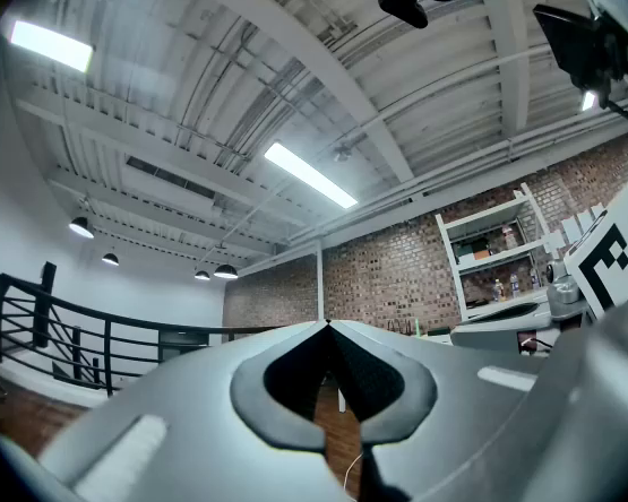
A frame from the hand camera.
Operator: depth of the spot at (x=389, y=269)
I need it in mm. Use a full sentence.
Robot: The spot at (x=389, y=269) lies at roughly 2348 mm from the camera.
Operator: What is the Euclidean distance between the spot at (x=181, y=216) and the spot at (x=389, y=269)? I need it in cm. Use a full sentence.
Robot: The direct distance between the spot at (x=181, y=216) and the spot at (x=389, y=269) works out to 404.8 cm.
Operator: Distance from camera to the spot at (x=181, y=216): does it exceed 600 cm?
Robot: Nope
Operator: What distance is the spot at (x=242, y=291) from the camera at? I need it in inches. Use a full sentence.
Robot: Along the camera's viewing axis, the spot at (x=242, y=291) is 221.9 in out.
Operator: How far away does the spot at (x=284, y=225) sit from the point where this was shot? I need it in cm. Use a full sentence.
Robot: From where the picture was taken, the spot at (x=284, y=225) is about 357.6 cm away.
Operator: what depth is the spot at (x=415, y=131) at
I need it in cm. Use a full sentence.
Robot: From the lens, the spot at (x=415, y=131) is about 149.8 cm away.
